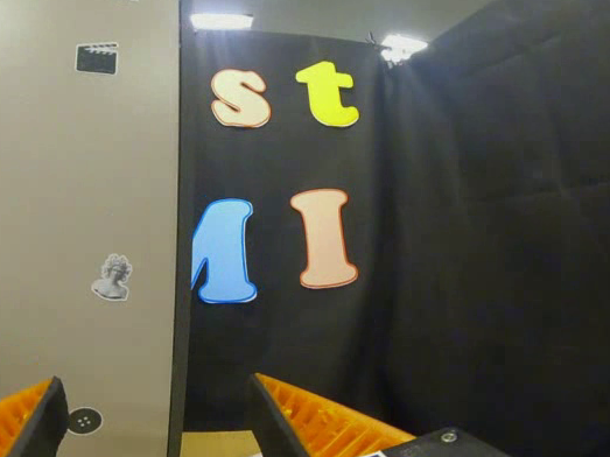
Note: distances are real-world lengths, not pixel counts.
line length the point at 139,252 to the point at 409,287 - 85.4 cm
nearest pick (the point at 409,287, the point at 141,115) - the point at 141,115
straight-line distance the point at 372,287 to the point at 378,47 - 100.7 cm
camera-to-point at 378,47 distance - 132.3 cm
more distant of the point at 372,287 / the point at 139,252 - the point at 372,287
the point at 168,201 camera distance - 35.2 cm
